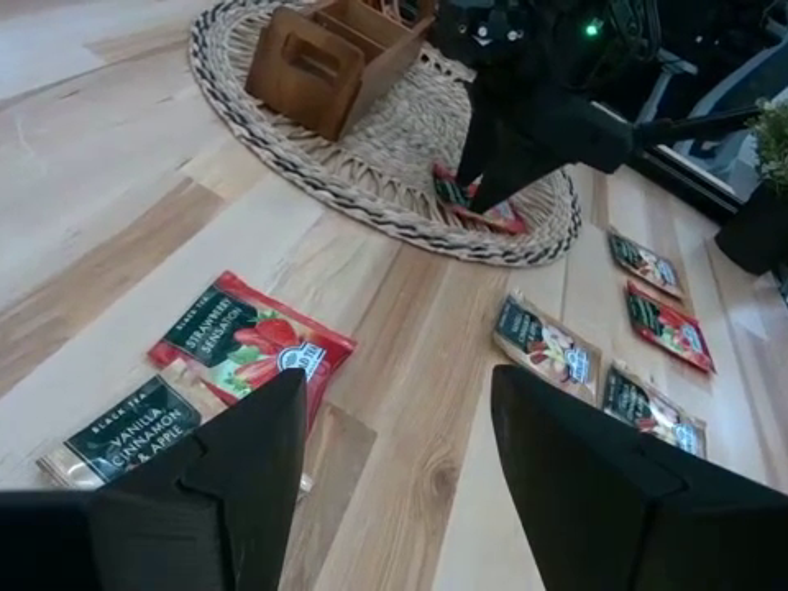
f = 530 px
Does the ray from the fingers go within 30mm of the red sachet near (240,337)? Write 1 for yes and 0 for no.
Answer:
0
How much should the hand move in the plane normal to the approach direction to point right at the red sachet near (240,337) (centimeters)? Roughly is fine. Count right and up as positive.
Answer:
[-6, -5]
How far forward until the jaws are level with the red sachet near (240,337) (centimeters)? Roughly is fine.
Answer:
13
